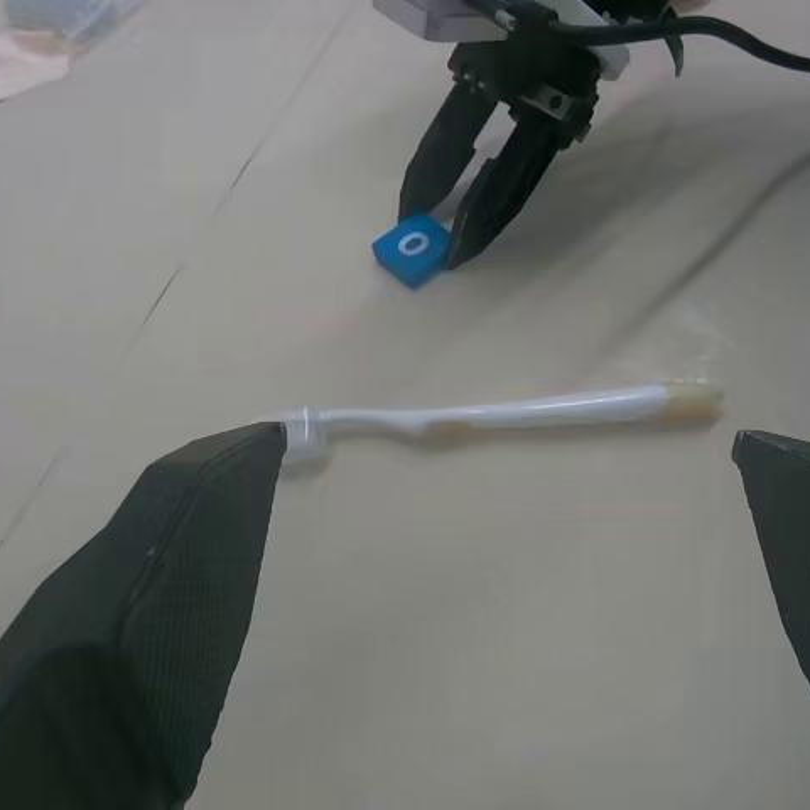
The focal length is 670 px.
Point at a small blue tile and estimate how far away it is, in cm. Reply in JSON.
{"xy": [412, 252], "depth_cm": 32.1}
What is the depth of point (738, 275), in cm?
28.0
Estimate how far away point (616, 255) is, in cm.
30.0
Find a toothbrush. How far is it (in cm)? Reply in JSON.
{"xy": [667, 400], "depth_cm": 25.3}
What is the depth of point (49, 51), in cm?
55.3
